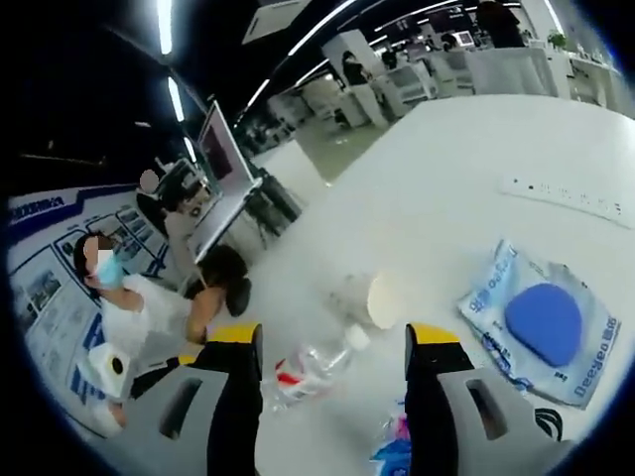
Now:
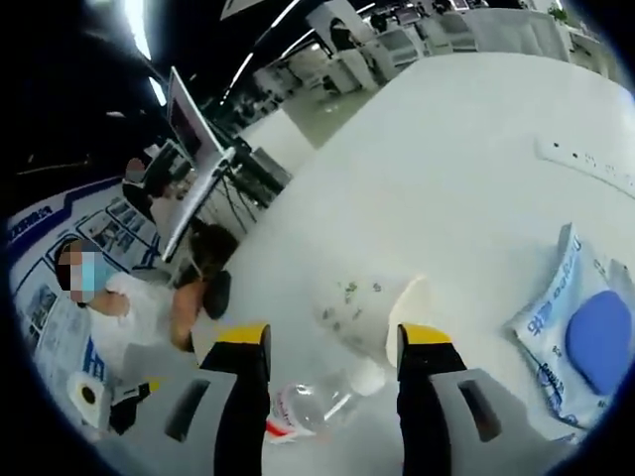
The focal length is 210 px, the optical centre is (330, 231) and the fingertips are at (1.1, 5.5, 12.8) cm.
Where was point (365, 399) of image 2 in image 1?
[358, 353]
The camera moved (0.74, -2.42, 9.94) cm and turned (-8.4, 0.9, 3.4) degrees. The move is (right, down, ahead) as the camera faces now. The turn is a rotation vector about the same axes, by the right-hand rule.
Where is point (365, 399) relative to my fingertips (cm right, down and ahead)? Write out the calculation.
In image 1: (358, 353)
Lens distortion: too large to triangulate
Estimated depth ≈ 13.9 cm
Right of the camera ≈ 3.1 cm
Down from the camera ≈ 14.8 cm
Offset = (right, down, depth) - fingertips = (3.1, 14.8, 13.9) - (1.1, 5.5, 12.8) = (2.0, 9.3, 1.1) cm
Between the fingers? no
